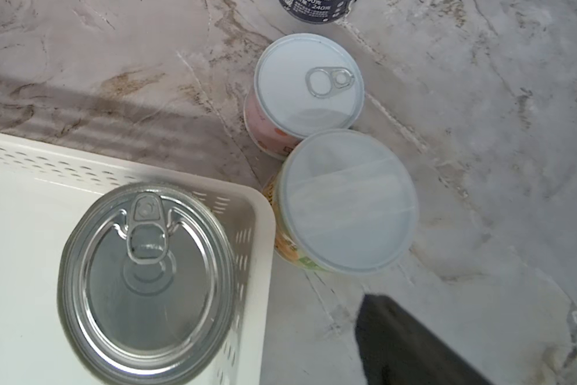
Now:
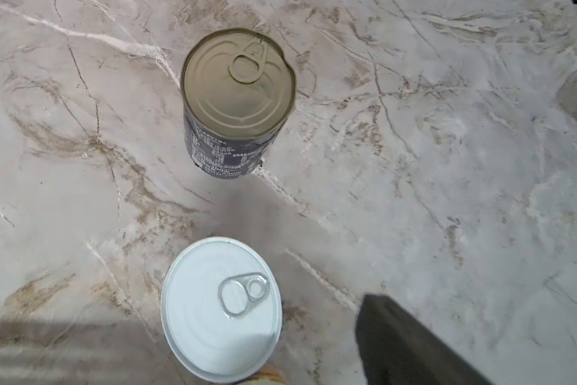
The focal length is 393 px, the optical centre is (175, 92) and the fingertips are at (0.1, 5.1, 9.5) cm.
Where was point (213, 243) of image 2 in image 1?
[305, 40]
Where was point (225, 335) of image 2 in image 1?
[310, 107]
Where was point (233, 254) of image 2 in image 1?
[323, 51]
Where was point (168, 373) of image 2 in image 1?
[239, 161]
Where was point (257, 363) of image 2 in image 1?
[337, 128]
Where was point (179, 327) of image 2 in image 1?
[268, 97]
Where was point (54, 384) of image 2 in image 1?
[139, 151]
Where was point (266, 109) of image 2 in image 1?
out of view
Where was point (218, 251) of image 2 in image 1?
[309, 47]
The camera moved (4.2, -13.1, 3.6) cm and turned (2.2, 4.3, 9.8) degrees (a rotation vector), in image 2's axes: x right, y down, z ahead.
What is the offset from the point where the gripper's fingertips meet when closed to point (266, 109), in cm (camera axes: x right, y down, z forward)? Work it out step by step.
Same point in image 1: out of view, so can't triangulate
Depth ≈ 24.4 cm
Right of the camera = (x - centre x) × depth / focal length = (266 - 175) × 24.4 / 393 = 5.6 cm
Down from the camera = (y - centre y) × depth / focal length = (109 - 92) × 24.4 / 393 = 1.1 cm
Offset = (right, down, depth) - fingertips = (5.6, 1.1, 24.4) - (0.1, 5.1, 9.5) = (5.5, -4.0, 14.9) cm
Between the fingers? no
